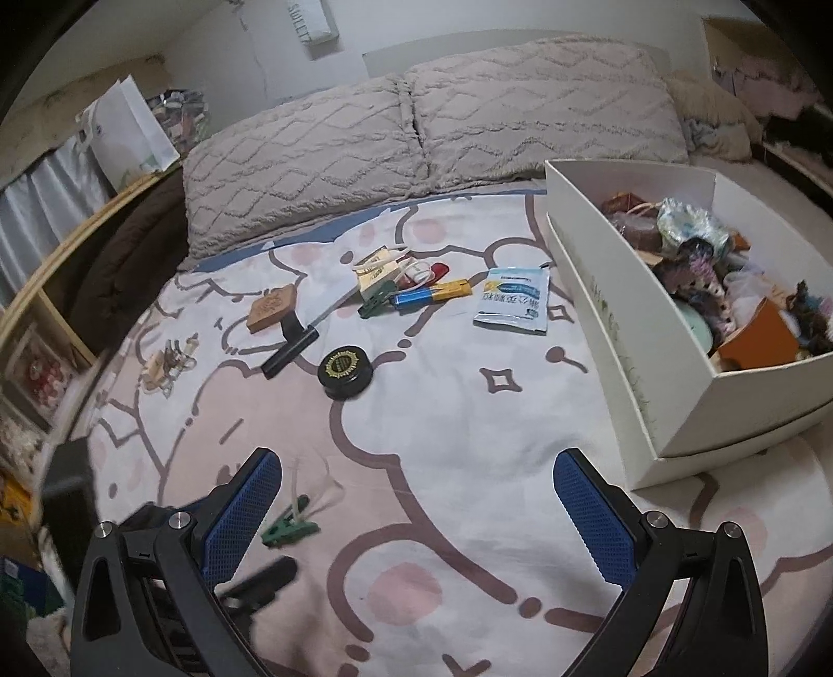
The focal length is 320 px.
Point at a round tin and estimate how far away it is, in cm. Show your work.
Location: (345, 371)
Endpoints: (323, 386), (368, 358)
Apparent size = sqrt((368 - 323)**2 + (386 - 358)**2) = 53 px
Actual size ~ 4.7 cm
Distance = focal length * actual size / apparent size = 320 * 4.7 / 53 = 28.4 cm
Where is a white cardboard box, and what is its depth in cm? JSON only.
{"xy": [650, 333], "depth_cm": 13.9}
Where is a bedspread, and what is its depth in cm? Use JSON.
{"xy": [468, 416], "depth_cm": 23.1}
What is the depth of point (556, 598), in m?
0.132
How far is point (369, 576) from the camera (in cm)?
16.9
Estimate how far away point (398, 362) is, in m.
0.282
